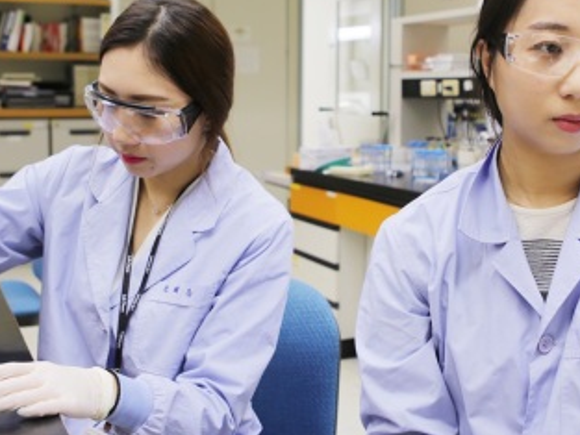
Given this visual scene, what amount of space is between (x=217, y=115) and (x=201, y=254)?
0.26 metres

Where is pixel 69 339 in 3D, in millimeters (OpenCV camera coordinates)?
(-386, 214, 1420)

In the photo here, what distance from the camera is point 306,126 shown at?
24.7ft

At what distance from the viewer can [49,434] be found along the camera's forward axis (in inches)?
40.6

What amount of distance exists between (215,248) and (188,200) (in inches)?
4.4

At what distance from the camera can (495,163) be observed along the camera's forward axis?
3.91 feet

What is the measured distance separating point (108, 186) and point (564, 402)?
2.88 feet

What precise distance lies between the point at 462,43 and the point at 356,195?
115 inches

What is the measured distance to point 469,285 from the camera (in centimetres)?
111

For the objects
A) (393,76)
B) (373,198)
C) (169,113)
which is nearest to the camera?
(169,113)

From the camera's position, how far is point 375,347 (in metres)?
1.15

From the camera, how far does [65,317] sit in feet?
4.71

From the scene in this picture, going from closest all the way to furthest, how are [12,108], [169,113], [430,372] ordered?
1. [430,372]
2. [169,113]
3. [12,108]

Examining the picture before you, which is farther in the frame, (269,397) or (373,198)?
(373,198)

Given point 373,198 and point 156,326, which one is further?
point 373,198

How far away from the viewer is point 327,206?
12.5 ft

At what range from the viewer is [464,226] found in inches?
44.4

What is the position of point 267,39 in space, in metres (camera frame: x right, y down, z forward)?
(-0.18, -1.45, 6.30)

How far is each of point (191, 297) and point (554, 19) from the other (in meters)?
0.71

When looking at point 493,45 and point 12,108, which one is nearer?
point 493,45

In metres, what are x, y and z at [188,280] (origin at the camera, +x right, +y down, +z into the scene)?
(-0.17, 0.10, 1.32)

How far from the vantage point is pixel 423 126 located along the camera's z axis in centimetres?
466

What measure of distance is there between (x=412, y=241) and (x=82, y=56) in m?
5.05
